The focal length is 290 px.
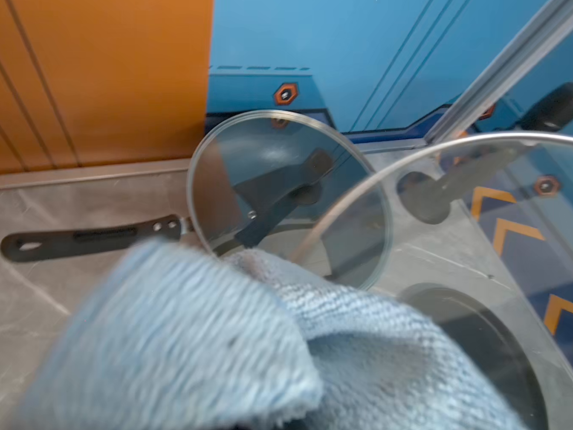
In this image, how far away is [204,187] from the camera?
40.1 cm

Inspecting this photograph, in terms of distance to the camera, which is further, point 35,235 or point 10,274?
point 10,274

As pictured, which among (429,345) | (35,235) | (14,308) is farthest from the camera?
(14,308)

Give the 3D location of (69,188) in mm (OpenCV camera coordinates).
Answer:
(-328, -38, 405)

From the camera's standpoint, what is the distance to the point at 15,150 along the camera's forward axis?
15.02 inches

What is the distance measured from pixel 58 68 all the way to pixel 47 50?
0.070ft

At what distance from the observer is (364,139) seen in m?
0.67

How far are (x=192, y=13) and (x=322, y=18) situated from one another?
6.87 inches

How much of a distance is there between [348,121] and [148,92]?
0.39m

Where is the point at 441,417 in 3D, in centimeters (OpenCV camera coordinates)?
(3.6, 4.5, 7.0)

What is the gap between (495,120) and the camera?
66.3 cm

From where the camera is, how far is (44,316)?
324mm

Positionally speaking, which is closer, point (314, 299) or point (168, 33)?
point (314, 299)

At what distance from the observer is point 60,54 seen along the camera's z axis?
310 mm

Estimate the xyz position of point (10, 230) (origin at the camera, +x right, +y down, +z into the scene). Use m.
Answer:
(-0.372, 0.019, 0.355)

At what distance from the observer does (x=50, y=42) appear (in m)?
0.30

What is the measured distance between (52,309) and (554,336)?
886 mm

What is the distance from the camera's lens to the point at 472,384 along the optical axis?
2.90 inches

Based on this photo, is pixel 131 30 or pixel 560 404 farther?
pixel 560 404

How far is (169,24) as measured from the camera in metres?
0.33

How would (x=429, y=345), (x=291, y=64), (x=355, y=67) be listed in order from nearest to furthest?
(x=429, y=345) → (x=291, y=64) → (x=355, y=67)

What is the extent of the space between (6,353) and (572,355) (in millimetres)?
928
